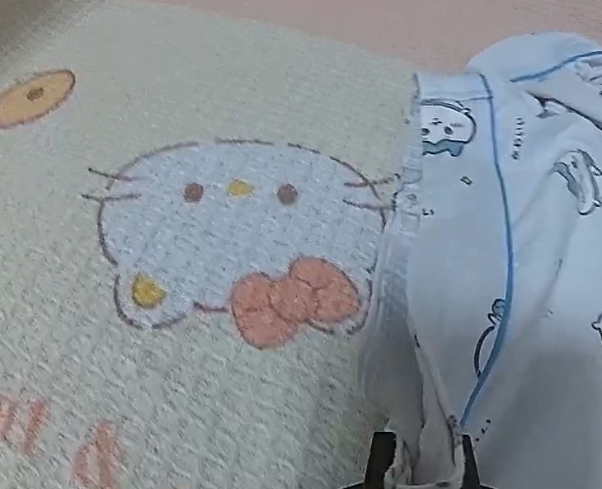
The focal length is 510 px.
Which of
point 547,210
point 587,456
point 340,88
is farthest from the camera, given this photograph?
point 340,88

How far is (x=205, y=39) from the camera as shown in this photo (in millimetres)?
299

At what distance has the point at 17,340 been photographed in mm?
158

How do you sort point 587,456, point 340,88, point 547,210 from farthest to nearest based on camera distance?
point 340,88 > point 547,210 > point 587,456

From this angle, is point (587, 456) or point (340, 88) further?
point (340, 88)

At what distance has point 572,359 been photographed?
5.84 inches

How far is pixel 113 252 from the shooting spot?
18.5 centimetres

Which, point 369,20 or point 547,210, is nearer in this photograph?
point 547,210

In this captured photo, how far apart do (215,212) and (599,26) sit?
0.350 m

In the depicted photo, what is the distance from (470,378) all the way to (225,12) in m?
0.295

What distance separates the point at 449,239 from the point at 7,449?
0.168 m

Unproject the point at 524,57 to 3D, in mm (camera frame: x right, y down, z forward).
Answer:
(130, -120, 277)

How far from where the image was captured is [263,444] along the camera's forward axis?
140mm

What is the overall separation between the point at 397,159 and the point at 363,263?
0.217 feet

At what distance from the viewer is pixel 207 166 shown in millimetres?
219

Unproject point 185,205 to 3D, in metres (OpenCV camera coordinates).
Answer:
(-0.047, -0.016, 0.202)

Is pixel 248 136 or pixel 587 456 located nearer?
pixel 587 456

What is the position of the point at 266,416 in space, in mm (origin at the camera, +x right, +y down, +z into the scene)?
(-12, 51, 145)

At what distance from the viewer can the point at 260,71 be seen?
275 mm

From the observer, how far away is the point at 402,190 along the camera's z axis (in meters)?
0.206

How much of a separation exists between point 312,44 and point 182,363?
220 millimetres

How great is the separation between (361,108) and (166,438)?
0.184 m

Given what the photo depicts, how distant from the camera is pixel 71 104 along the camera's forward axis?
25.1 cm
